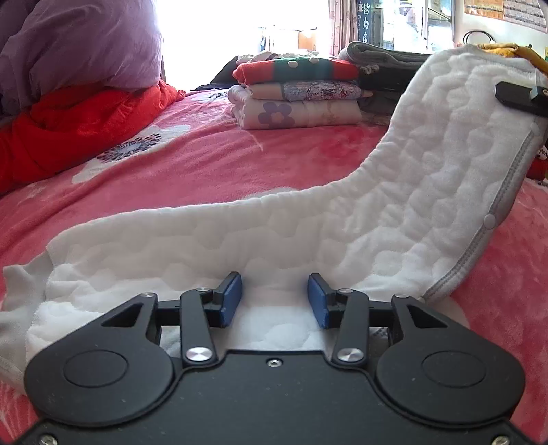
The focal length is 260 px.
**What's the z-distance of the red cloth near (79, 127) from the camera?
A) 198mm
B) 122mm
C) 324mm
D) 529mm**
C

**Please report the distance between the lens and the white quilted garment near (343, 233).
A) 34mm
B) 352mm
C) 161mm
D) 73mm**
C

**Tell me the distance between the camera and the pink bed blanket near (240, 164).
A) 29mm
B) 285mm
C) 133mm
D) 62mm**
B

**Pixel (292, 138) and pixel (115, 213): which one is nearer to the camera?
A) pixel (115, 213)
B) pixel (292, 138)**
A

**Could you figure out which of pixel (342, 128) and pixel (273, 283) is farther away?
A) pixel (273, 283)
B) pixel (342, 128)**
B

